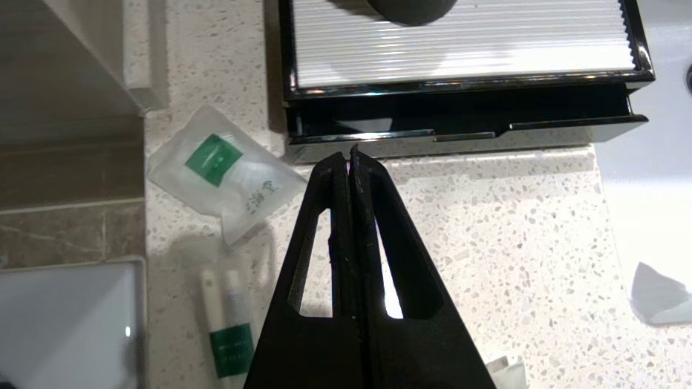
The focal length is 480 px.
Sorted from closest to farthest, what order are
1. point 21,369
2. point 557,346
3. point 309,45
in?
point 309,45 → point 557,346 → point 21,369

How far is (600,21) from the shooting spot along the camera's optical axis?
29.6 cm

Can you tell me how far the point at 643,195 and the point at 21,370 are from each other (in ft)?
2.200

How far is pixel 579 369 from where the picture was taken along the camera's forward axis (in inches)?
12.39

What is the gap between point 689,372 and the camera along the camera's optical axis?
12.59 inches

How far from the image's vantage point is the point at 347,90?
0.273 metres

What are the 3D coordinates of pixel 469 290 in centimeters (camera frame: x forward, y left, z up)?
(32.1, -8.0, -6.2)

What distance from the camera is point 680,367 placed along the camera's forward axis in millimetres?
320

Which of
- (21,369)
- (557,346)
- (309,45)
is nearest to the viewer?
(309,45)

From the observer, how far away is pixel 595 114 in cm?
29.7

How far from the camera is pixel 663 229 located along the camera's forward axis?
48.6 centimetres

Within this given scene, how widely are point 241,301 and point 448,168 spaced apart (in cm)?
16.4

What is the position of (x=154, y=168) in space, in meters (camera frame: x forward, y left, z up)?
(0.307, 0.126, 0.017)

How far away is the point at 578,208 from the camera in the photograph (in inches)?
13.38

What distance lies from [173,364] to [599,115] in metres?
0.301

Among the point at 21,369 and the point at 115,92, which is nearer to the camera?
the point at 115,92

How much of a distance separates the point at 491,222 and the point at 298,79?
6.37 inches

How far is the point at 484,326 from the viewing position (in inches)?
12.43

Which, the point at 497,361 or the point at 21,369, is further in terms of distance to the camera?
the point at 21,369

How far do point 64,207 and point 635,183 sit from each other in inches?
24.99

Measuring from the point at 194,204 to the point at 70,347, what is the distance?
1.052 ft

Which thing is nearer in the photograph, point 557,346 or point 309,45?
point 309,45

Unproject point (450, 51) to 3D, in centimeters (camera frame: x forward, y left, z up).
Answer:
(28.3, -6.0, 8.3)
